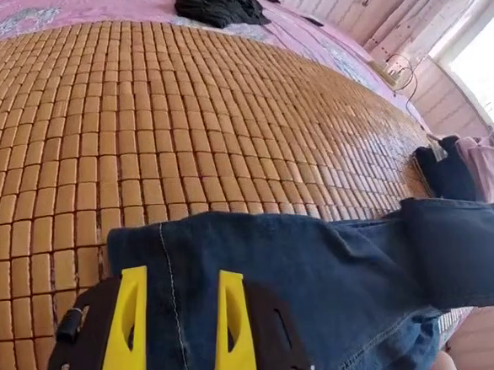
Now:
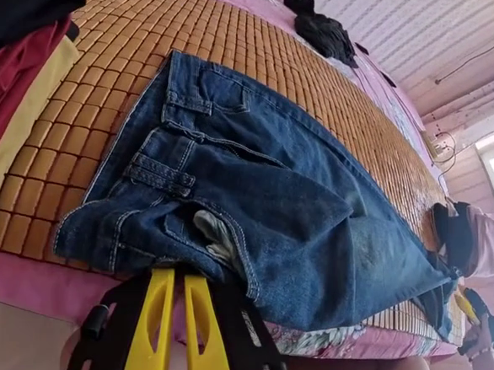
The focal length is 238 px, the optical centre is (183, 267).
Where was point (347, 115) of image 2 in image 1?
[265, 94]
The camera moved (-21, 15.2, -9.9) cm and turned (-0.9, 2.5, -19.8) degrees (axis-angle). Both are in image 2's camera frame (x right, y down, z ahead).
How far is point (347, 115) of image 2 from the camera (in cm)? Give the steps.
Match in image 1: (265, 94)
Lens distortion: too large to triangulate
Estimated depth ~ 51.0 cm
